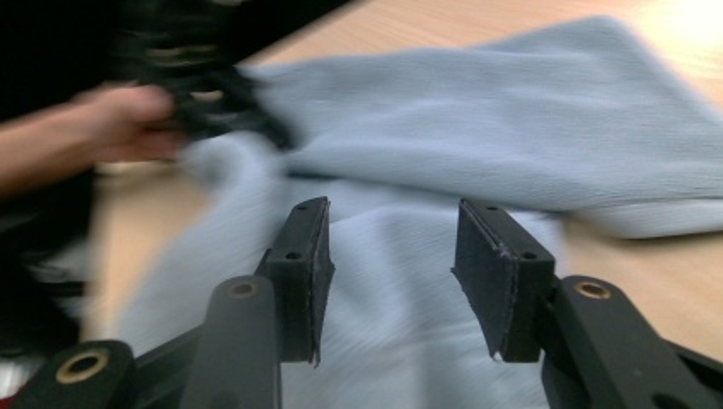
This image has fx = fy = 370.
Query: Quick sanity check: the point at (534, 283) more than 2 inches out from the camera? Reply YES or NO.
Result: YES
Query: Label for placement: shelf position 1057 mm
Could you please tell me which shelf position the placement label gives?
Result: The label gives a shelf position of 1057 mm.
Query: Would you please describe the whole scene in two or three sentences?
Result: A light blue-grey cloth lies partly folded on a pale wooden surface. Two black gripper jaws are in the foreground, and at the upper left a blurry hand is next to another dark device that appears to be at the cloth's edge.
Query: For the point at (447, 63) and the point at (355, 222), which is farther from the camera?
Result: That would be the point at (447, 63).
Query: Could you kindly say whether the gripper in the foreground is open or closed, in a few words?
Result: It is open.
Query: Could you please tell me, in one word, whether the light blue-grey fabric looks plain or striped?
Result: Plain
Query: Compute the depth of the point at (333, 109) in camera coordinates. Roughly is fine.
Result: 14 inches.
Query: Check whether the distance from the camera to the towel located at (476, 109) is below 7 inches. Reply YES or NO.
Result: NO
